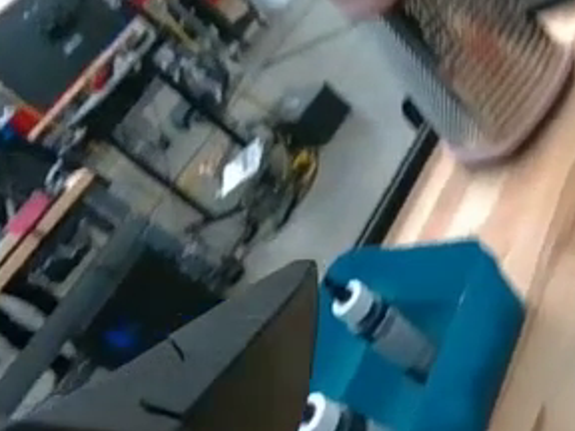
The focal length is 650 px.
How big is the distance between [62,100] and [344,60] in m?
1.96

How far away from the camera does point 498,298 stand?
44.1 centimetres

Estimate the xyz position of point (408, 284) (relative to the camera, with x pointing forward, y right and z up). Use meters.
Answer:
(0.544, 0.103, -0.058)

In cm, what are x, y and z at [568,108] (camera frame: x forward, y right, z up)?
(57.3, 26.5, 10.1)

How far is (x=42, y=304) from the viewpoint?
3.06 metres

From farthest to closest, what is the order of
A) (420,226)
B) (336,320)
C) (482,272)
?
(420,226) → (336,320) → (482,272)

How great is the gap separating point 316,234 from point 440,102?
97.96 inches

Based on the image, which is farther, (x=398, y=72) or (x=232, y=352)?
(x=398, y=72)

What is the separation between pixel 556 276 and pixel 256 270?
285.7cm

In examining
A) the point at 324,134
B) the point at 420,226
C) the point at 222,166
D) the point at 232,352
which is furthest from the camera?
the point at 222,166

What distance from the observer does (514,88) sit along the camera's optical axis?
564 millimetres

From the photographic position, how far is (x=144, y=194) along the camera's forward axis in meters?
3.83

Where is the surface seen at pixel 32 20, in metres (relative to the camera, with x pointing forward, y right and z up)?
(3.101, -1.119, 0.881)

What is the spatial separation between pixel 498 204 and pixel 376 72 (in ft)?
10.97

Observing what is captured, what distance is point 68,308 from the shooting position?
2.86 metres

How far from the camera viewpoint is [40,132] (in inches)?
130.44

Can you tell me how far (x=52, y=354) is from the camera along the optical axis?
2771 millimetres

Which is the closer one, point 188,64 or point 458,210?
point 458,210

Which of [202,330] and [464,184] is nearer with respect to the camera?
[202,330]

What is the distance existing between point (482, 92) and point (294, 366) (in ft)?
1.68

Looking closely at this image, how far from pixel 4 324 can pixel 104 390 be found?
3.29 metres

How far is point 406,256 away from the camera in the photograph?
51.6cm

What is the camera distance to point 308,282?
3.87 inches
